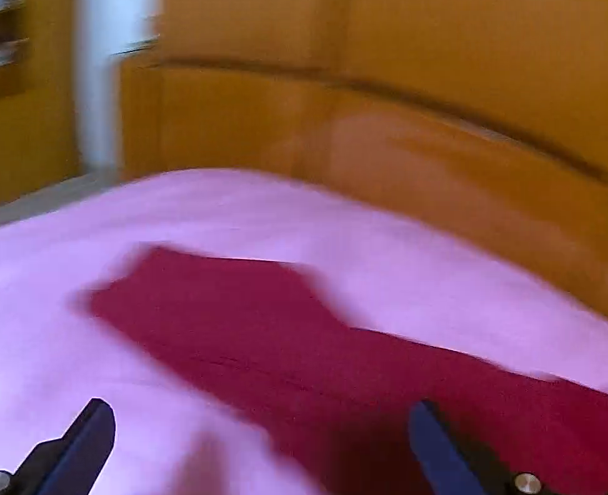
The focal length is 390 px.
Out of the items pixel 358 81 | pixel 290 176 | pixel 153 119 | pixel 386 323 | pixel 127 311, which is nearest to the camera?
pixel 127 311

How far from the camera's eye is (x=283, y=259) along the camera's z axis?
0.278 m

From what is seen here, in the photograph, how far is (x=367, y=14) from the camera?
0.394 m

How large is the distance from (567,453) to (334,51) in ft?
1.518

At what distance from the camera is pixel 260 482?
0.436 feet

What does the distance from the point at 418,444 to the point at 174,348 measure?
135 millimetres

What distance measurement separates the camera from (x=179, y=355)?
0.184m

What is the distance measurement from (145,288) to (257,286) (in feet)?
0.234

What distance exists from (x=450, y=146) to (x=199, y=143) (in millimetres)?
405

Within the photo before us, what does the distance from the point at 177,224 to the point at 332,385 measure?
7.44 inches

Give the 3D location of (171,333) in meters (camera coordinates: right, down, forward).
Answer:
(-0.071, 0.046, 0.195)

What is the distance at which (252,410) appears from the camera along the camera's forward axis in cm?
16.3

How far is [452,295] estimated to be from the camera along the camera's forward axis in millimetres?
279

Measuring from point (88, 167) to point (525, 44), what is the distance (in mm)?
2017

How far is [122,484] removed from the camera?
0.118 meters

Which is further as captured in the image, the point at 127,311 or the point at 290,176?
the point at 290,176

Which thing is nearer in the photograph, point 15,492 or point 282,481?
point 15,492

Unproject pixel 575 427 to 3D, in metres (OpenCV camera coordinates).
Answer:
(0.165, 0.096, 0.167)

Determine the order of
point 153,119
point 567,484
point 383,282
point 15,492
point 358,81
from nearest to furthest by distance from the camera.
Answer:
1. point 15,492
2. point 567,484
3. point 383,282
4. point 358,81
5. point 153,119

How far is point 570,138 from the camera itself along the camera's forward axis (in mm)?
325

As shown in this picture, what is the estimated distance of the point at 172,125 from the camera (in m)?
0.638

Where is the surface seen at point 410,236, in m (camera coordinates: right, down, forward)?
(0.099, -0.012, 0.353)

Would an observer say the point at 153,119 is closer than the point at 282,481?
No
